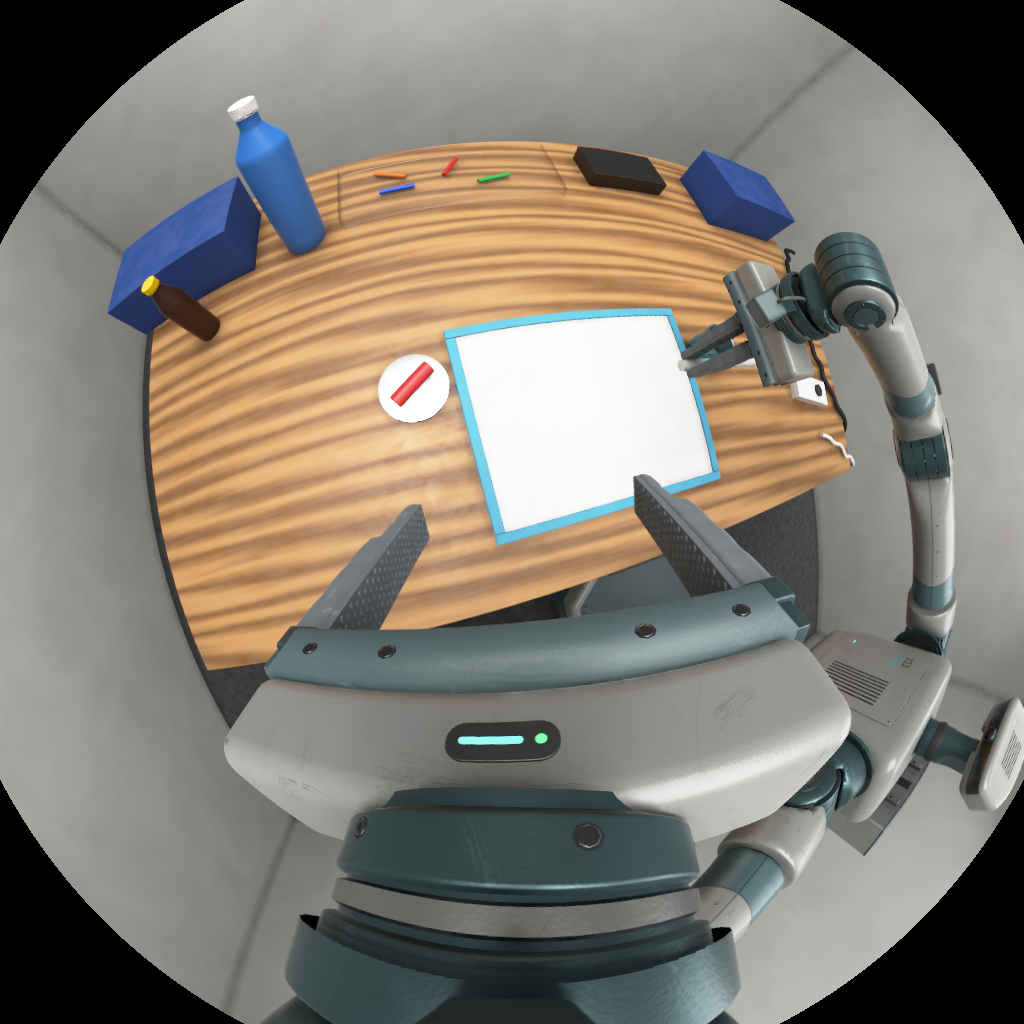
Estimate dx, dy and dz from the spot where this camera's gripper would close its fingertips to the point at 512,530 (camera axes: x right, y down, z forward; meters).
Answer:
(-0.009, 0.033, 0.360)

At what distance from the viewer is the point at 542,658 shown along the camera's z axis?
0.066 meters

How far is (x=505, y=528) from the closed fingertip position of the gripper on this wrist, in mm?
363

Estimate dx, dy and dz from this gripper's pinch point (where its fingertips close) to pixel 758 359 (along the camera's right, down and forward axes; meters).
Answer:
(0.243, -0.154, 0.063)

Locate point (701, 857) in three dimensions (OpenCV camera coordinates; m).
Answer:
(0.715, 1.304, 0.699)

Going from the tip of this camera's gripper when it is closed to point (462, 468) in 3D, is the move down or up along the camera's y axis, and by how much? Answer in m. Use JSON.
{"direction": "up", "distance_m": 0.069}

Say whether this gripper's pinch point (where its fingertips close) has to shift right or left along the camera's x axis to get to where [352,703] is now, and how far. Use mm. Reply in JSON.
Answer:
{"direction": "left", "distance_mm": 42}

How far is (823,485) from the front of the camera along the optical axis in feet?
4.989

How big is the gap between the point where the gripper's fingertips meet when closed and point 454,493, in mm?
370

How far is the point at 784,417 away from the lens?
0.683 m

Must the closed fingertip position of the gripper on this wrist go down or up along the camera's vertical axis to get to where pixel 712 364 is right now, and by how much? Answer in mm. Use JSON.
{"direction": "up", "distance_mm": 178}

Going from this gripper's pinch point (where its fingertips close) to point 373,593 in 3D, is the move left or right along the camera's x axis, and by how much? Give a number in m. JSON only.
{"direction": "left", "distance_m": 0.068}

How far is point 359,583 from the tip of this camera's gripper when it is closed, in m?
0.111

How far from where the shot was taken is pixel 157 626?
35.72 inches

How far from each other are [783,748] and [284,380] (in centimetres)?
70.6

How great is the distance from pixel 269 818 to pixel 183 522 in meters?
1.802

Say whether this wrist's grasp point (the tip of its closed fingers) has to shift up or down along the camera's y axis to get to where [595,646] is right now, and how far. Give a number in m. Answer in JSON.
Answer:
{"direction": "down", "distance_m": 0.030}

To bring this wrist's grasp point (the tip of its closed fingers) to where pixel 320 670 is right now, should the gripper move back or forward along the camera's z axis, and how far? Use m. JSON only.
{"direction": "back", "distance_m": 0.140}

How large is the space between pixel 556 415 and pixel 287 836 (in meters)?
2.390

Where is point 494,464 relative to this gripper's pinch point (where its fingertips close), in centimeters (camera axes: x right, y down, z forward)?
(-3.8, -7.5, 35.5)
